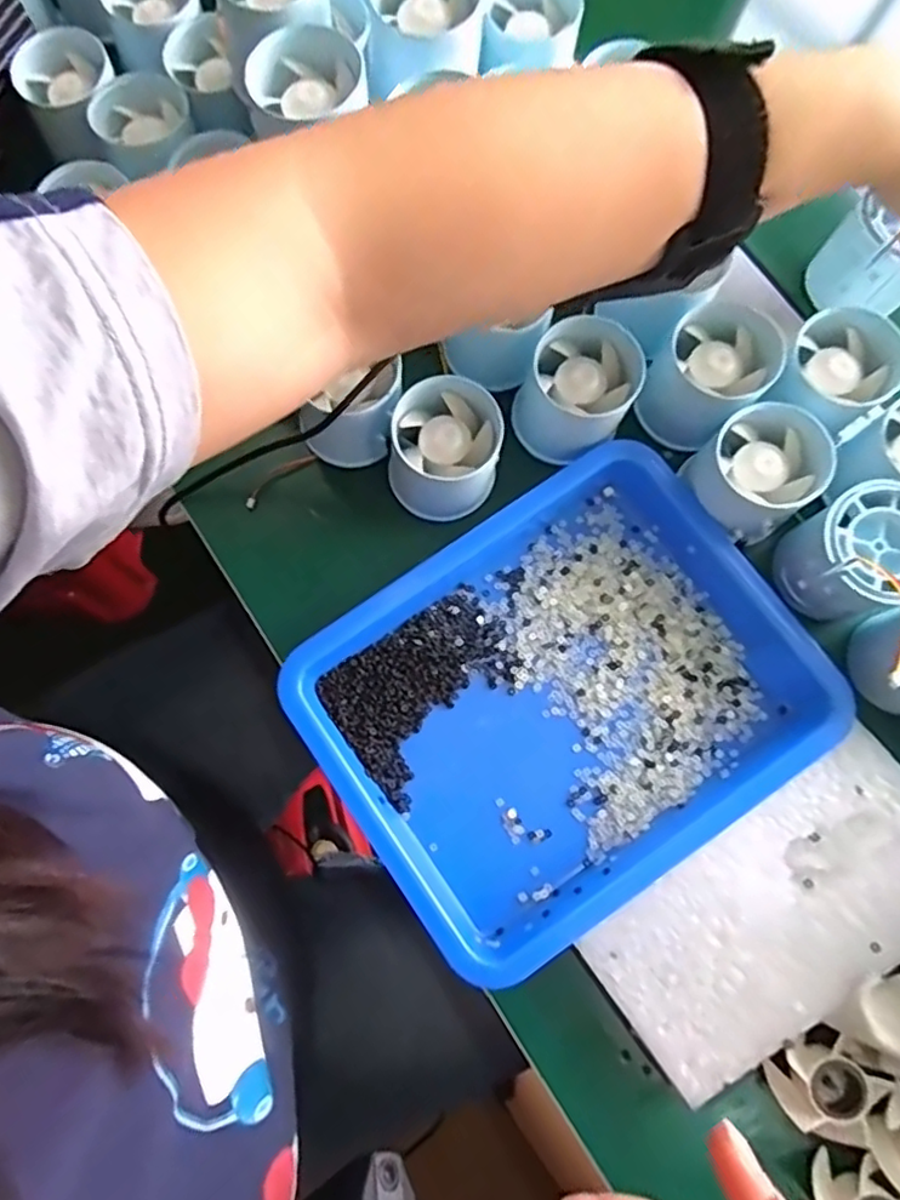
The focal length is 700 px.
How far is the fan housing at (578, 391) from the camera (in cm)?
34.5
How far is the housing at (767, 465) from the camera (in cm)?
33.5
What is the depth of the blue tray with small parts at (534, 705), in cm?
33.1
